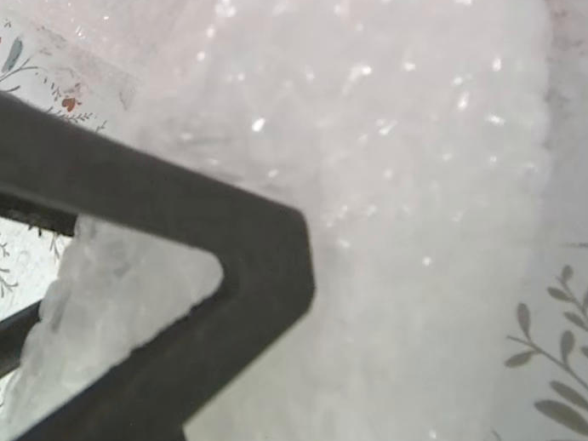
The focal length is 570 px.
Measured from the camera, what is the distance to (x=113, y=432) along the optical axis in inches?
2.82

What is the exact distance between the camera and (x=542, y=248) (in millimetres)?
169

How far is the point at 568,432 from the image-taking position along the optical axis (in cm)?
15.8

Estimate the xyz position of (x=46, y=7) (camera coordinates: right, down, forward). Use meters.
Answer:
(-0.139, -0.112, 0.290)

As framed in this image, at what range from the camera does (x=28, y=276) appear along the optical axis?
0.240 meters

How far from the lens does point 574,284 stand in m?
0.165

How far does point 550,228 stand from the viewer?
16.9 cm

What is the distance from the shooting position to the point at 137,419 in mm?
75

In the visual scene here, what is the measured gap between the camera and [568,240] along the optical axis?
16.7 centimetres

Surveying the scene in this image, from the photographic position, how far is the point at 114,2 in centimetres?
26.7
